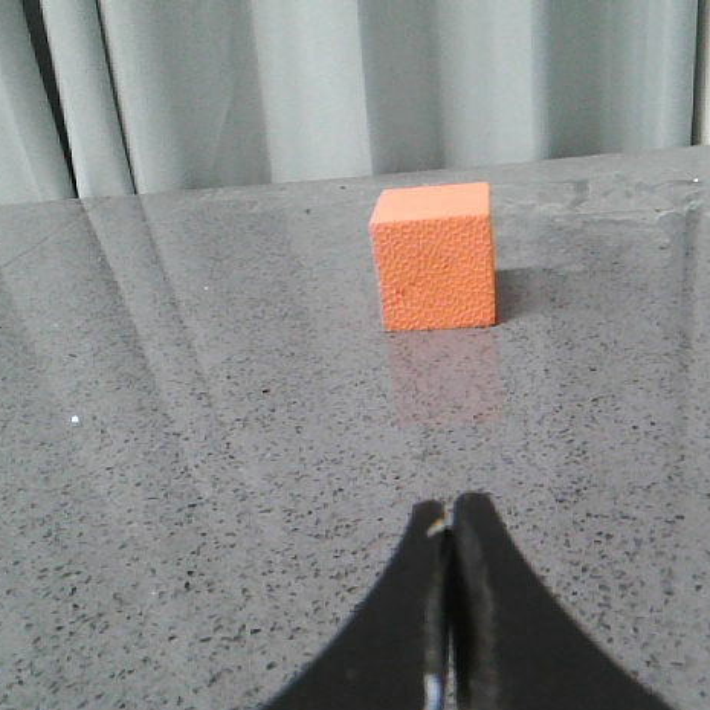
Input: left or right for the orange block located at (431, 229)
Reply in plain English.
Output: Relative to the end effector, the orange block located at (431, 229) falls on the left.
